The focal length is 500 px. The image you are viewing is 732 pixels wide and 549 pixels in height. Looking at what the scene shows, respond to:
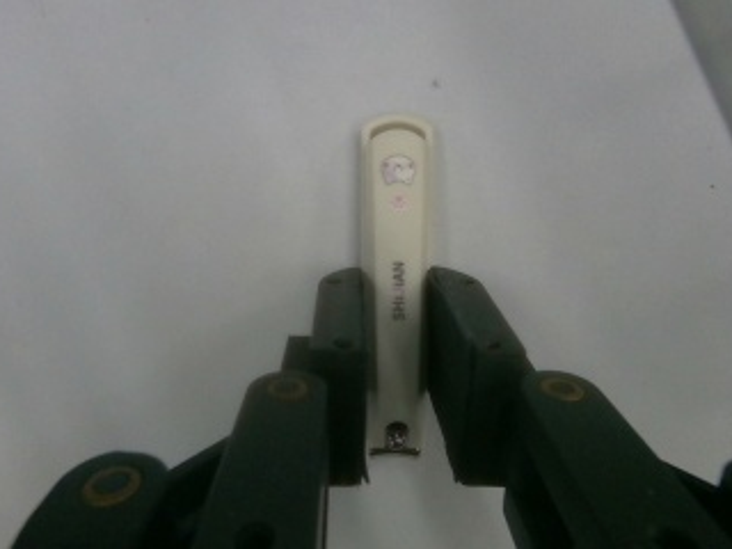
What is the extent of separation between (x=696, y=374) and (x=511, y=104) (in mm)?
73

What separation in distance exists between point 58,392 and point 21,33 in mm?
82

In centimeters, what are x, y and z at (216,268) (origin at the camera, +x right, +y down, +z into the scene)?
(-3.4, -0.1, 11.1)

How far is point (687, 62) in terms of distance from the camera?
112 millimetres

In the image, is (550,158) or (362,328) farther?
(550,158)

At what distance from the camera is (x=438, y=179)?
11.0 centimetres

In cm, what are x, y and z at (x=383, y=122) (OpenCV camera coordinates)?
(0.4, -3.2, 10.5)

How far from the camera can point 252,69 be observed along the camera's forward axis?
11.0 cm

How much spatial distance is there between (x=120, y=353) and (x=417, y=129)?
82 mm

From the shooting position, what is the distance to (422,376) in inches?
3.59

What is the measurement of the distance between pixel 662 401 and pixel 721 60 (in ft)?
0.252

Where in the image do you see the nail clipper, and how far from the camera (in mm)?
[396,241], 90 mm

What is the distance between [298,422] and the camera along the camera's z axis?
6.0 cm

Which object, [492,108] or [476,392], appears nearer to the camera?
[476,392]

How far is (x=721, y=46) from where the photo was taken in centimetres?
11.2

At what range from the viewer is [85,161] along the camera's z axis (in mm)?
109

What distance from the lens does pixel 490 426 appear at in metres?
0.073
